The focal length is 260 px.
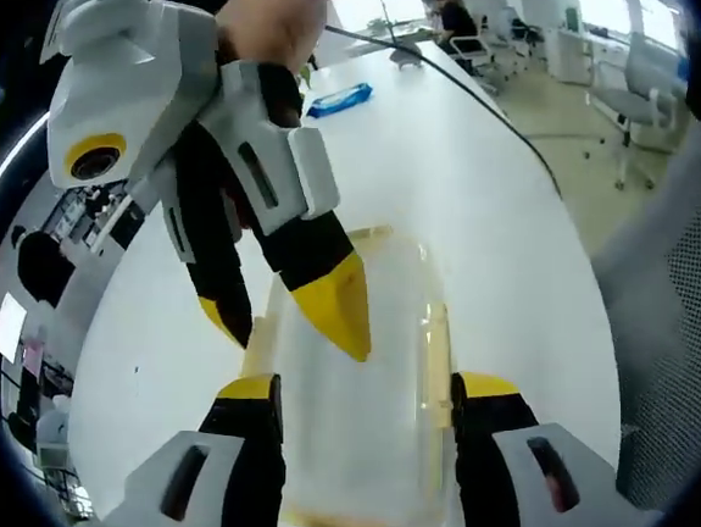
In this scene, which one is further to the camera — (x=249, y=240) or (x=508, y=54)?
(x=508, y=54)

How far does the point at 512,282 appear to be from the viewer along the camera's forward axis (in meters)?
0.184

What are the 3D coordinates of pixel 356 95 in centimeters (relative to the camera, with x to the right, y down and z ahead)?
(1.0, -42.0, 55.3)

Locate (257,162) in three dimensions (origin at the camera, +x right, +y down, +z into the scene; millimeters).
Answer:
(-34, -36, 85)

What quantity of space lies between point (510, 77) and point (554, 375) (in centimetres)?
369.7

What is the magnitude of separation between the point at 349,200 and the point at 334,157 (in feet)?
0.447

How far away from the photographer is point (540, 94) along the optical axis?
173.0 cm

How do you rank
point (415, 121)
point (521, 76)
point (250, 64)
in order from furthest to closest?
point (521, 76)
point (415, 121)
point (250, 64)

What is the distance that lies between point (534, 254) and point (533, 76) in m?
3.764

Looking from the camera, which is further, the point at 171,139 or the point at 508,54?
the point at 508,54

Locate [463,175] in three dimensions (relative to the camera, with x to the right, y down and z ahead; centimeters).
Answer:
(13.7, -10.7, 28.0)

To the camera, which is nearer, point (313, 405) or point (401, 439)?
point (401, 439)

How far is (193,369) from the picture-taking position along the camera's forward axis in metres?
0.255

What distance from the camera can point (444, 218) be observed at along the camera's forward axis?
25.1cm

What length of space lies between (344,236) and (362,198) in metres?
0.230

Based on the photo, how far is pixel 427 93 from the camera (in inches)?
19.00

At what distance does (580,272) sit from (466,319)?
117 millimetres

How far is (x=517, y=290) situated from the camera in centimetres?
17.8

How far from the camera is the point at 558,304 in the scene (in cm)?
15.5

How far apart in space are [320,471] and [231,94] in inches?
9.17

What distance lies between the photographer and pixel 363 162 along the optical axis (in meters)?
0.372

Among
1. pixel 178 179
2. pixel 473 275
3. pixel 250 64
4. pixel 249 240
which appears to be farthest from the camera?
pixel 249 240

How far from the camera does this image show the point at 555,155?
1.240 meters
